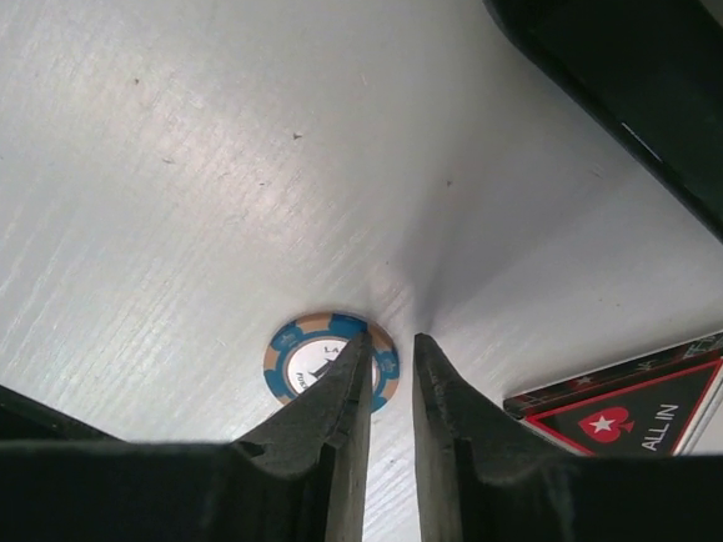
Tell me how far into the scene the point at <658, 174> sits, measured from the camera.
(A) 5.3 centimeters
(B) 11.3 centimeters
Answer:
(B) 11.3 centimeters
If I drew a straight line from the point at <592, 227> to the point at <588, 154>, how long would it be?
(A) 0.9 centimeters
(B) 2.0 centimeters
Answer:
(B) 2.0 centimeters
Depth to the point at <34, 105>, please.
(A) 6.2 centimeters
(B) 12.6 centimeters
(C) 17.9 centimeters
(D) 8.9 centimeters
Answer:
(B) 12.6 centimeters
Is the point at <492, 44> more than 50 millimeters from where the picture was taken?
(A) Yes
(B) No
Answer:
(A) Yes
